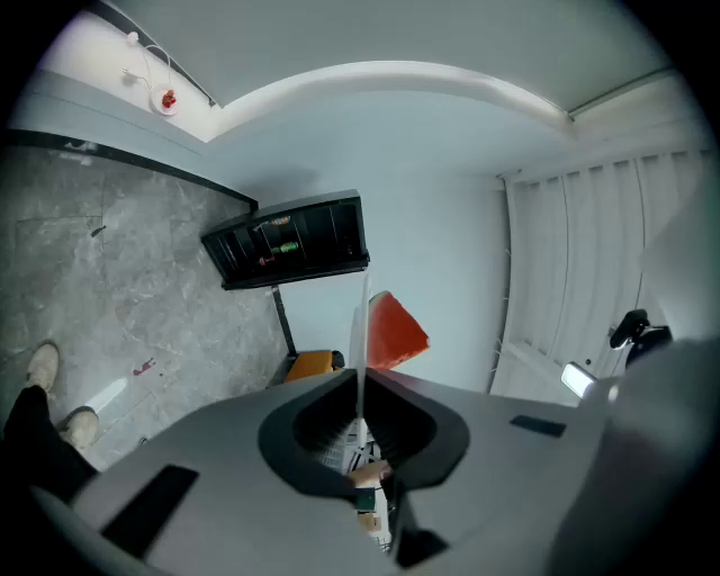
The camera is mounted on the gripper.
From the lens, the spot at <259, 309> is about 1.469 meters away.
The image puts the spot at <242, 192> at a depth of 1.199 meters.
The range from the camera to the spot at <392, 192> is 1.426 meters.
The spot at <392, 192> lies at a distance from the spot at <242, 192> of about 1.344 meters.
